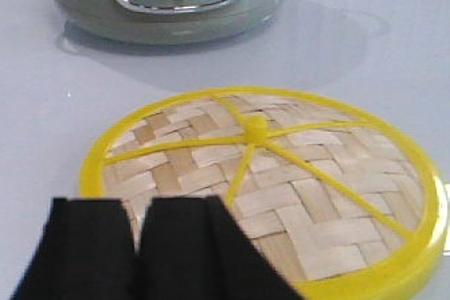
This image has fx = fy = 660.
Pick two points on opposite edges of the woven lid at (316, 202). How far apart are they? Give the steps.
Physical span ≈ 21.5 cm
Edges: (123, 120), (439, 255)
Apparent span = √((439 − 123)² + (255 − 120)²) = 344 px
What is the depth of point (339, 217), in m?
0.35
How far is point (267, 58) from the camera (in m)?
0.60
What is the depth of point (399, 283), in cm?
32.4
